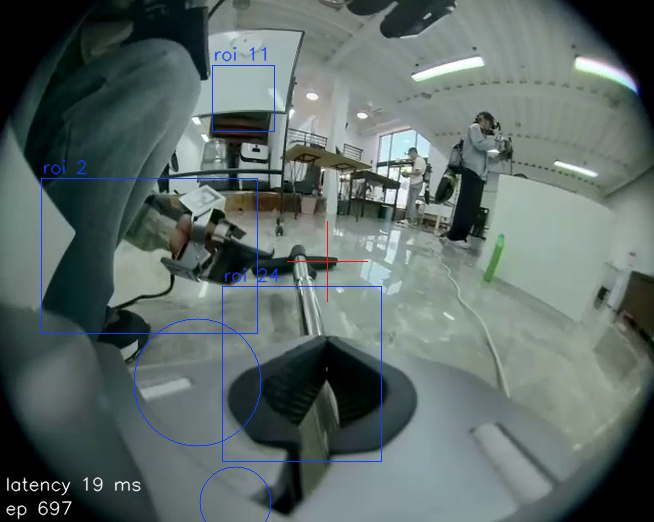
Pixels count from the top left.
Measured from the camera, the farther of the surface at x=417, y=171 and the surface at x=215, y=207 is the surface at x=417, y=171.
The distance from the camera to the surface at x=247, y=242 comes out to 0.243 metres.
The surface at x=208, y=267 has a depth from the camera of 0.241 metres.
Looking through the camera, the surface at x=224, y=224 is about 0.242 metres away.
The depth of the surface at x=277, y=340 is 0.222 metres.
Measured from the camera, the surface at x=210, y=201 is 0.241 metres away.
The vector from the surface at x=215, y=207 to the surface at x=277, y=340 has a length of 0.258 metres.
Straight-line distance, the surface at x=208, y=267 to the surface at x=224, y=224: 0.086 metres.
